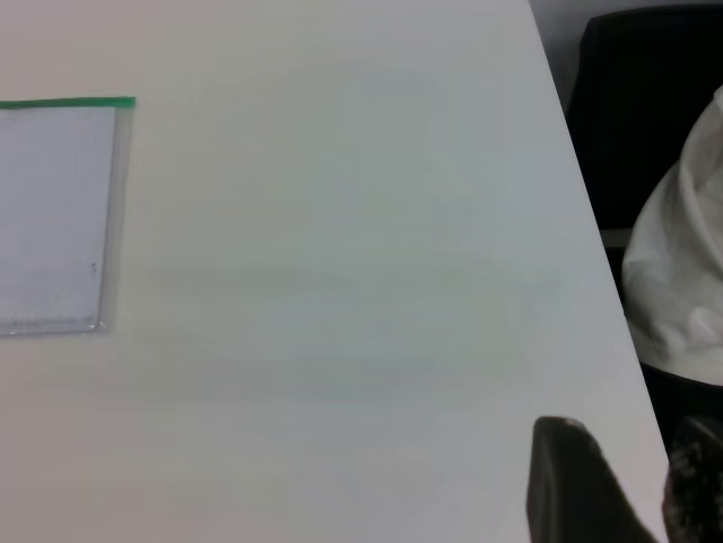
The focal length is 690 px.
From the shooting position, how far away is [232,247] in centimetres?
54.8

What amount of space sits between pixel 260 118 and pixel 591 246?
0.310m

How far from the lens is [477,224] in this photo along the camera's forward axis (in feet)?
1.902

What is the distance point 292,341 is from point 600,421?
0.230 metres

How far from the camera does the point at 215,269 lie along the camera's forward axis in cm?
53.6

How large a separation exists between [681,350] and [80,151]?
2.008 ft

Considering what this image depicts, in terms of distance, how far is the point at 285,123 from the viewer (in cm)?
62.2

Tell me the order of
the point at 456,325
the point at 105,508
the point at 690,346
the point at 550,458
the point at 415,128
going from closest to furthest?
the point at 550,458
the point at 105,508
the point at 456,325
the point at 415,128
the point at 690,346

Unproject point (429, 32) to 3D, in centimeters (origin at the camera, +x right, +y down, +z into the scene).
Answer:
(7.6, -24.9, 70.2)

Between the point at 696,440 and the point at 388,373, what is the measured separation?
38.6 centimetres

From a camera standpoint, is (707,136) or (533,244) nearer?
(533,244)

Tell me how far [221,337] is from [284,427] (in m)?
0.083

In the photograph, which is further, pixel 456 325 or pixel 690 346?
pixel 690 346

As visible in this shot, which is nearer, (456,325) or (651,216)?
(456,325)

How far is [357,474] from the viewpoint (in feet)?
1.516

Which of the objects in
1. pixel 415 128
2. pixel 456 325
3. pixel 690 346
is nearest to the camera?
pixel 456 325

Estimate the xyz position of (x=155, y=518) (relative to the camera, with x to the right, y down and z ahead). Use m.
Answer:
(-0.126, 0.152, 0.438)

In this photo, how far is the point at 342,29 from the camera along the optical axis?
0.693 m

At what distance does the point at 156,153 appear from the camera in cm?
59.1

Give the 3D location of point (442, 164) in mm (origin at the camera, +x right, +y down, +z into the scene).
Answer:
(77, -100, 611)

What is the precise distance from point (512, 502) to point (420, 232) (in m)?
0.223

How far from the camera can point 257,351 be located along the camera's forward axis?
1.651ft

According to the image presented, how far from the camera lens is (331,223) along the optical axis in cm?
56.8
